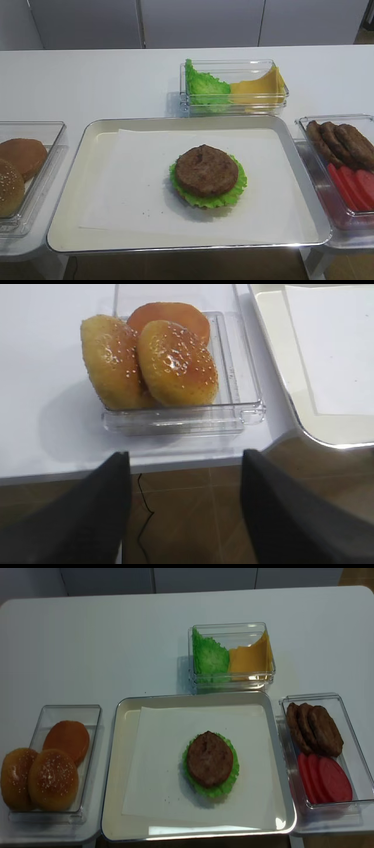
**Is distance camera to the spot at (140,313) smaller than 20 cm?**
no

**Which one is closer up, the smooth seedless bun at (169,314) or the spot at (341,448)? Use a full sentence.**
Between the smooth seedless bun at (169,314) and the spot at (341,448), the one that comes first in depth is the spot at (341,448).

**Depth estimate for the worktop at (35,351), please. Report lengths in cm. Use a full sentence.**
In this image, the depth of the worktop at (35,351) is roughly 35.6 cm.

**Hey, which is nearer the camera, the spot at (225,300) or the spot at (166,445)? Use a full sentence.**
From the camera's viewpoint, the closer of the spot at (225,300) and the spot at (166,445) is the spot at (166,445).

